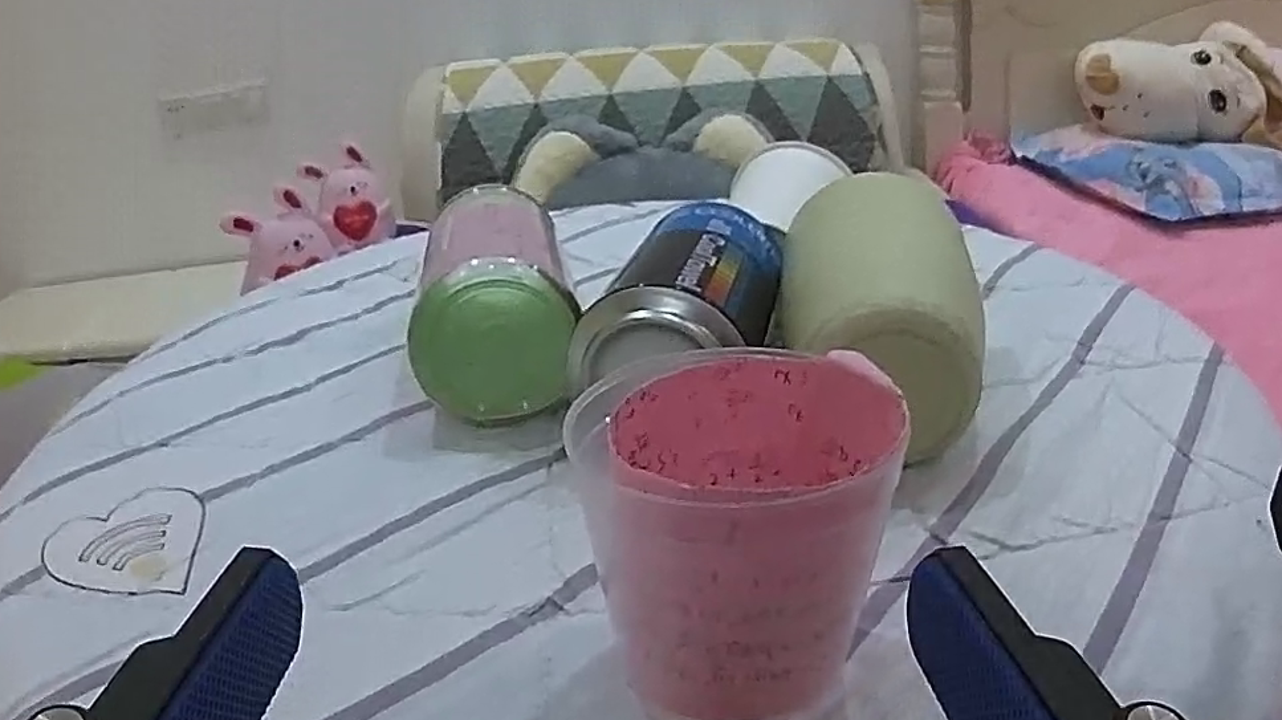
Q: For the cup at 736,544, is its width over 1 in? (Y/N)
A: Y
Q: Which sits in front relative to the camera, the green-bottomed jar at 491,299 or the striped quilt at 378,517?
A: The striped quilt, by the look of it.
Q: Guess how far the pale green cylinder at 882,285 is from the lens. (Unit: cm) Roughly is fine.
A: Its depth is about 24 cm.
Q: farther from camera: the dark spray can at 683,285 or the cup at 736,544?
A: the dark spray can
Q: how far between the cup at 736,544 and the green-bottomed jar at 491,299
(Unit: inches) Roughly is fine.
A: 7 in or so.
